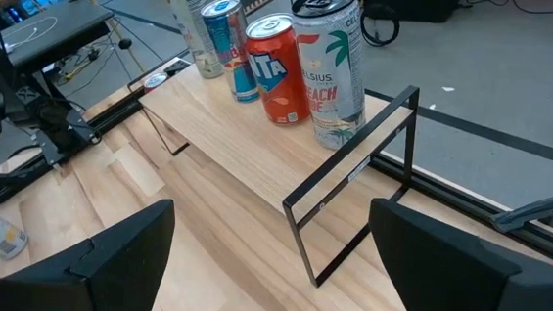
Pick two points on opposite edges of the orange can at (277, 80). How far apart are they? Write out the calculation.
Actual size ≈ 12.6 cm
Edge pixels: (265, 16), (286, 123)
Size in pixels = √((286 - 265)² + (123 - 16)²) = 109 px
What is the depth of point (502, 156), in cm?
137.7
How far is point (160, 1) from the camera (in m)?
4.53
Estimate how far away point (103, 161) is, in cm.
72.9
